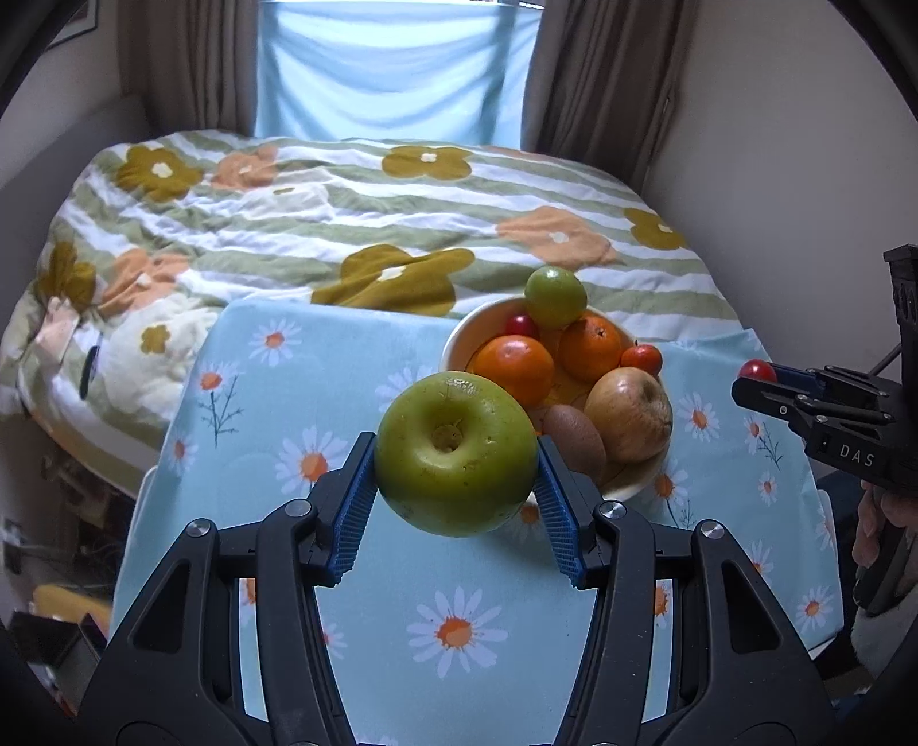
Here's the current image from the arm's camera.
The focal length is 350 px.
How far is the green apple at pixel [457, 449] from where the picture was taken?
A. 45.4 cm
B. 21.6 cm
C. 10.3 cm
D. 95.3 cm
C.
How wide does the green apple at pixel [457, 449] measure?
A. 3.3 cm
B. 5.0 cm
B.
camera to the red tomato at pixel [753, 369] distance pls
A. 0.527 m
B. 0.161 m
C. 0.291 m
B.
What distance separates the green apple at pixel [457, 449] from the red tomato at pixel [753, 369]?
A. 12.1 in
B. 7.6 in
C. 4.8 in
B.
